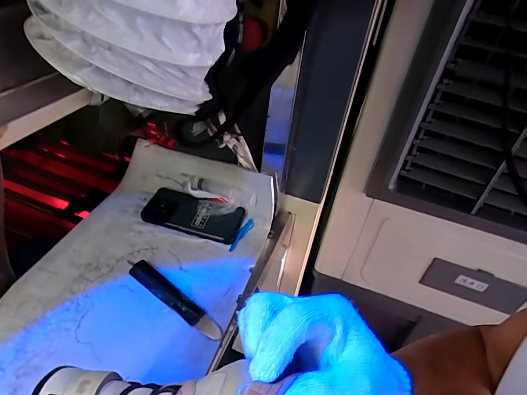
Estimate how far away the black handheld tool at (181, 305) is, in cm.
48.8
